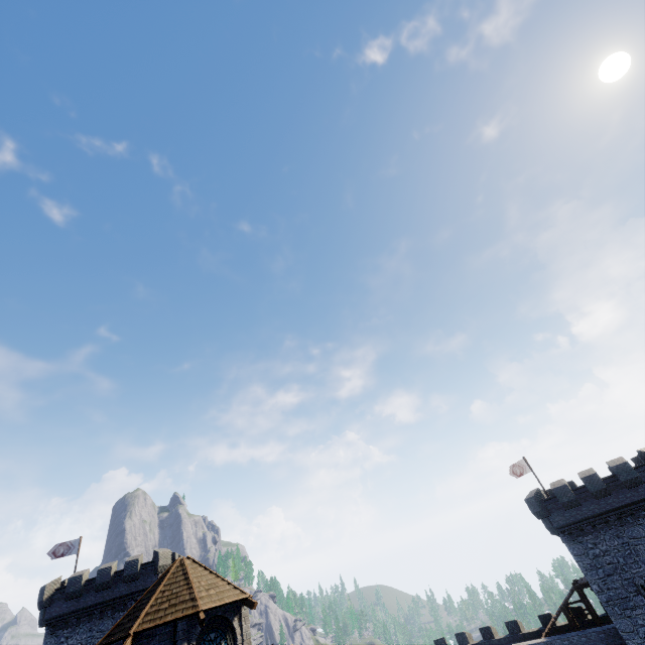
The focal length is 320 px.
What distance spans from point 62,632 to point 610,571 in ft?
159

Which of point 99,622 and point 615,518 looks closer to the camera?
point 615,518

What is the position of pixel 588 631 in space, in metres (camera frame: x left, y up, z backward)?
(-23.15, -26.92, -28.11)

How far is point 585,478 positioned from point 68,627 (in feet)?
162

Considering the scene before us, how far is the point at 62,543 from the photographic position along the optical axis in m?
35.1

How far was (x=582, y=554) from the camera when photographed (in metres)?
27.7

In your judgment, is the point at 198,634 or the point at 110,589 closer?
the point at 198,634

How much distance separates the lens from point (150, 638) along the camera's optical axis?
12.1 metres

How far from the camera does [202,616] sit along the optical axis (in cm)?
1232

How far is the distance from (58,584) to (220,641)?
3153 centimetres

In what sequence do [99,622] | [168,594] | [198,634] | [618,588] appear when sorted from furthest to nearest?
[99,622]
[618,588]
[168,594]
[198,634]

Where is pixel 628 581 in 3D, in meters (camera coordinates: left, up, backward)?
(-24.29, -20.53, -25.61)

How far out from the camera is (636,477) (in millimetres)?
26688

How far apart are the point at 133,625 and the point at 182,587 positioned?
79.0 inches

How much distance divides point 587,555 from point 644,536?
455cm

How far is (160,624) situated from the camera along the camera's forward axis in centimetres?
1217

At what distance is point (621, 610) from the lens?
83.0 ft

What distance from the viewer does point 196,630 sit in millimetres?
12633

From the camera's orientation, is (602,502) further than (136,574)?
No

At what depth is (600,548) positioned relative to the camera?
2717cm

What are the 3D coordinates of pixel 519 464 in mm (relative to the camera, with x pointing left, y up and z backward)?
(-22929, -16479, -37531)

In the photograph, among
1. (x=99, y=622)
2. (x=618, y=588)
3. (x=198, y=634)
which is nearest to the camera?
(x=198, y=634)

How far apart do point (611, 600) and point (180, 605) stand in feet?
109
